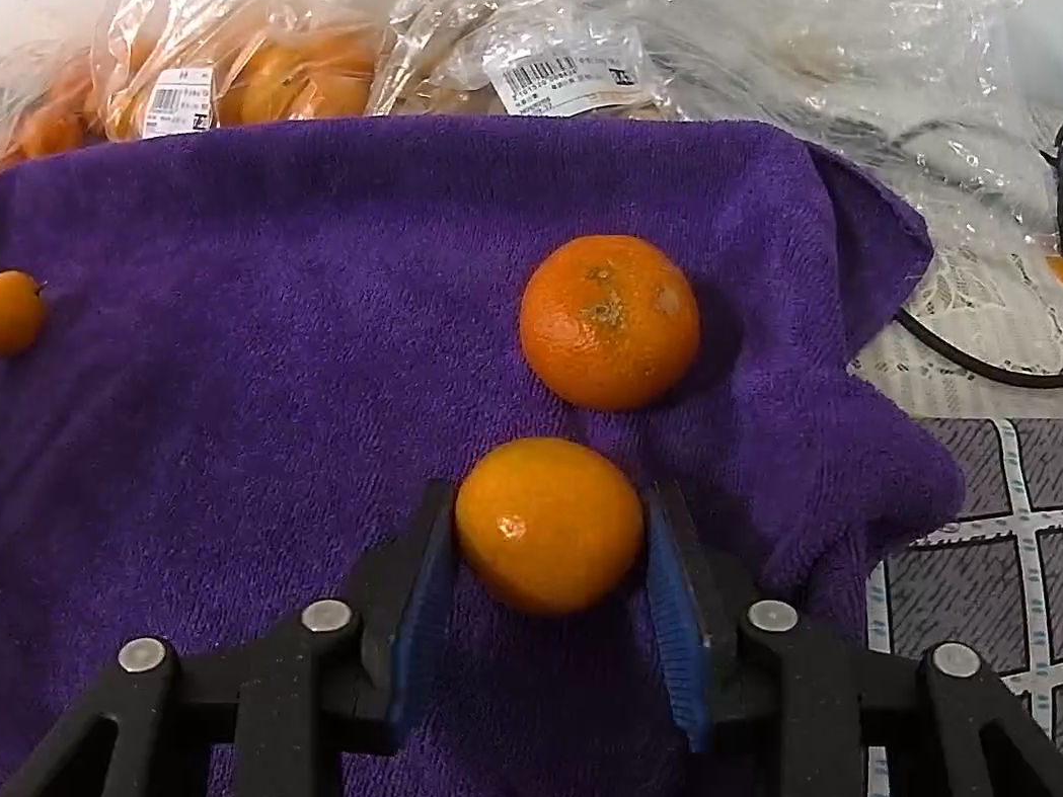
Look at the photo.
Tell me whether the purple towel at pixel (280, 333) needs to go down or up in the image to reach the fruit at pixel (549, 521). down
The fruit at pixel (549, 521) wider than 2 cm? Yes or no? yes
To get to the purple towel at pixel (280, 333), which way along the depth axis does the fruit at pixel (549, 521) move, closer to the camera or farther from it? farther
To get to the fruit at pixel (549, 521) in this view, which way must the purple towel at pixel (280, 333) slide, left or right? right
